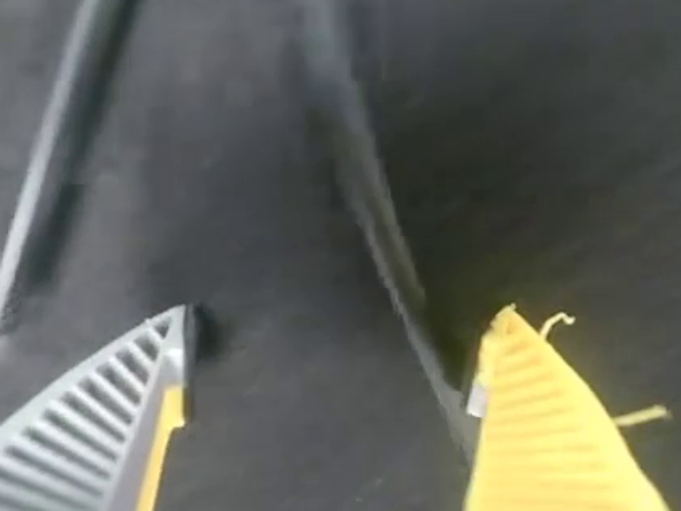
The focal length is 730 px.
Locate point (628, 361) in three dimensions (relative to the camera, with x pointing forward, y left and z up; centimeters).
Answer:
(14.1, -5.2, -1.9)

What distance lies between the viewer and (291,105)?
4.47 inches

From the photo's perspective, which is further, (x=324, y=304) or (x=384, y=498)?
(x=384, y=498)

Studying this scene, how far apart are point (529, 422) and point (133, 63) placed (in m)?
0.076

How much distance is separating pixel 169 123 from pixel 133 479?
0.054 m

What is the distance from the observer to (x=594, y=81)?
0.113 meters

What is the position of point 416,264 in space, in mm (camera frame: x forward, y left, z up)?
(128, -13, -1)

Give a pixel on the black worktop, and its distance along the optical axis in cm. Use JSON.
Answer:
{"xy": [248, 497], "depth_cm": 15.5}

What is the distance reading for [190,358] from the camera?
11.9 centimetres

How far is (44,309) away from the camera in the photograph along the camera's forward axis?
130 millimetres

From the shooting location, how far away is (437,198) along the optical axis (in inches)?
4.75

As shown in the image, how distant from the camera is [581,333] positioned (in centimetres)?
13.7

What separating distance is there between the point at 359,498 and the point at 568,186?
3.07 inches

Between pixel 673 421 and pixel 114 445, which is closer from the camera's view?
pixel 114 445

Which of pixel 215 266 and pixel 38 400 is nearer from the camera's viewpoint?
pixel 38 400

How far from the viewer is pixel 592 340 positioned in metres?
0.138

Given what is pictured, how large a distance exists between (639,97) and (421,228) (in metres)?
0.037

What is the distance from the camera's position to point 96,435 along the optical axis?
9.4 cm
